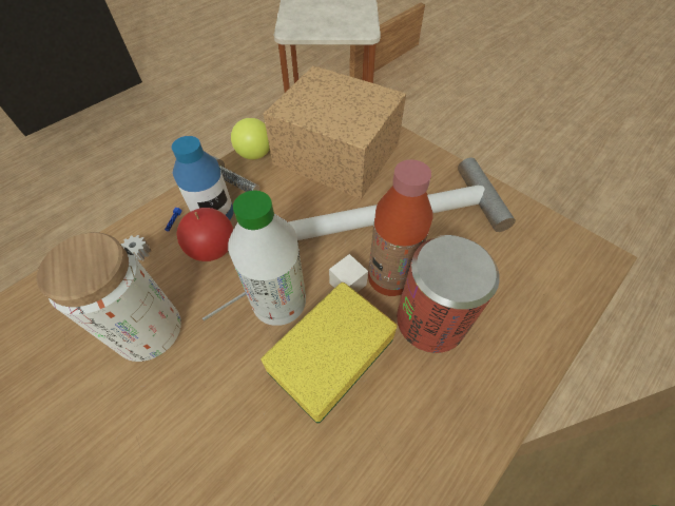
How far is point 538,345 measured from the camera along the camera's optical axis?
15.72 inches

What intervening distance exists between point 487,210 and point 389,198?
0.21 meters

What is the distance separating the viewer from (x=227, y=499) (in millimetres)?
324

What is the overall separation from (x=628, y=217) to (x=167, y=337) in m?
1.87

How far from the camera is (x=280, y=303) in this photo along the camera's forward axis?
37.2 centimetres

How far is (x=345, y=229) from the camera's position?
47.0 cm

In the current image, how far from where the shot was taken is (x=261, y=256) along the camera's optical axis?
314 mm

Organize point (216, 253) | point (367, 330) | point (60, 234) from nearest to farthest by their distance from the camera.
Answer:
point (367, 330) < point (216, 253) < point (60, 234)

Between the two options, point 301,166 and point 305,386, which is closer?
point 305,386

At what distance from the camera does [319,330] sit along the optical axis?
36.9 centimetres

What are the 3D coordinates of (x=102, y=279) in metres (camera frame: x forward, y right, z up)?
(0.288, -0.177, -0.020)

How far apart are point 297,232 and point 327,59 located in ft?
7.15

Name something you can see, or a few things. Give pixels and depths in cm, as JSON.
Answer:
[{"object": "block", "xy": [348, 273], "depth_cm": 41.4}, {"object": "bottle", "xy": [400, 227], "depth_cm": 33.4}, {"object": "sponge", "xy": [329, 350], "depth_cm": 35.8}, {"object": "hammer", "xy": [439, 202], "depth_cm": 48.1}]

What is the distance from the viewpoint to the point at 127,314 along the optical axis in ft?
1.05

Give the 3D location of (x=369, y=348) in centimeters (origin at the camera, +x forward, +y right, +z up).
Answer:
(35.9, 3.0, -8.9)

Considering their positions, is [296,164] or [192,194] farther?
[296,164]

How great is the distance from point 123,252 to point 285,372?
17.0 centimetres

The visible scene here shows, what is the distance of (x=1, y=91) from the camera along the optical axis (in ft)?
5.72
